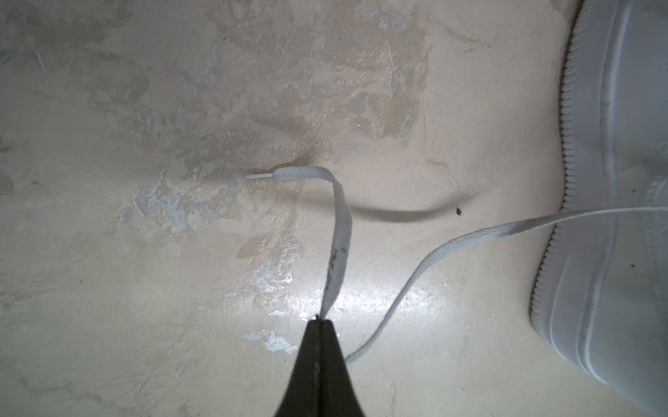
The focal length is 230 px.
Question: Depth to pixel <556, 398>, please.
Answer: 8.5 in

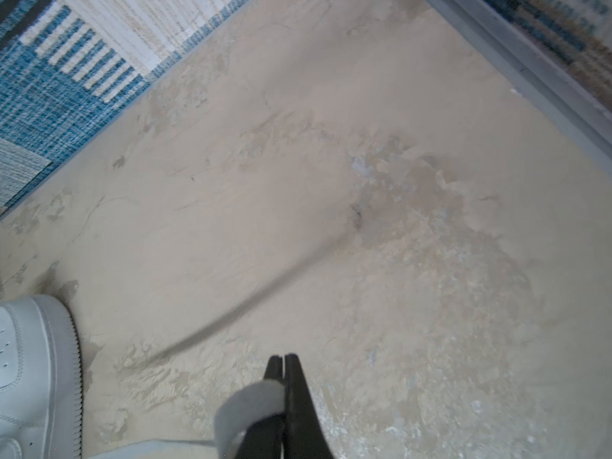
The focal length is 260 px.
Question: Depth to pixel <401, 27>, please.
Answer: 9.5 in

